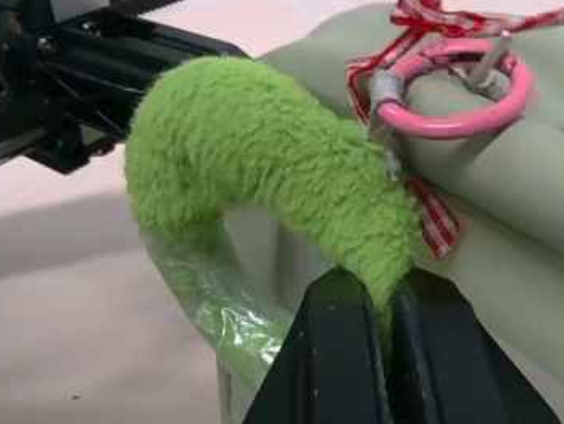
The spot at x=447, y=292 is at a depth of 82 mm.
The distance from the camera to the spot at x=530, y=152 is 96 mm.
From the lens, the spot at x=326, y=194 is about 95 mm away.
